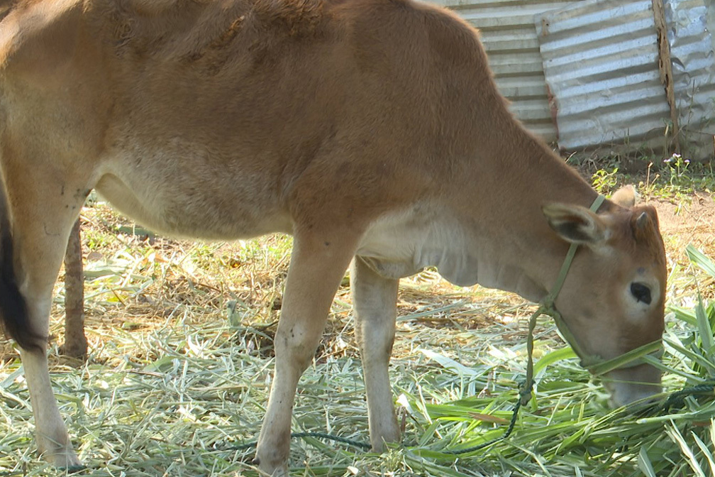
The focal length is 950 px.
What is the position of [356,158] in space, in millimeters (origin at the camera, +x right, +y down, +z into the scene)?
(-5, -352, 4179)

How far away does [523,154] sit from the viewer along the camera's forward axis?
437cm

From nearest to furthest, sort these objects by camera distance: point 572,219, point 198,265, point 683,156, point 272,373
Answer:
1. point 572,219
2. point 272,373
3. point 198,265
4. point 683,156

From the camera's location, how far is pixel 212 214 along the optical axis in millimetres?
4442

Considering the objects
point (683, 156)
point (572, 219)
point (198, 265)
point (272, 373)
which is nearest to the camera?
point (572, 219)

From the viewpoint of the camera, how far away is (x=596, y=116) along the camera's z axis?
372 inches

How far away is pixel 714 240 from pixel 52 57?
17.0ft

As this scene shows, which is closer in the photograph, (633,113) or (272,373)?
(272,373)

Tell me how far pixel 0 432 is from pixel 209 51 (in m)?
2.15

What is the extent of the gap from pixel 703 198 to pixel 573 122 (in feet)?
5.35

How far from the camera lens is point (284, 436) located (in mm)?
4251

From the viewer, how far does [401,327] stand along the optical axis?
619cm

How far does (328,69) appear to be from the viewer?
430 centimetres

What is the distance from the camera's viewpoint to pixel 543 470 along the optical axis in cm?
402

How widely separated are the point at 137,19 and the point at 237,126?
2.19ft

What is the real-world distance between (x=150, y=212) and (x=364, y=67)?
3.99 feet

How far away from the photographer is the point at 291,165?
14.1ft

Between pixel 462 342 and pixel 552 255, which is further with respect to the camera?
pixel 462 342

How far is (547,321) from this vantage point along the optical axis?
6.13 m

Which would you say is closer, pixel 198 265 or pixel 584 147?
pixel 198 265

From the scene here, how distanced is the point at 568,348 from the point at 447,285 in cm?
256

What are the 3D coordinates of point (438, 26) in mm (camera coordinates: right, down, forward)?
(378, -995, 4437)

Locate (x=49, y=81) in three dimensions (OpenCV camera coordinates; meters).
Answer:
(-1.37, -0.70, 4.23)
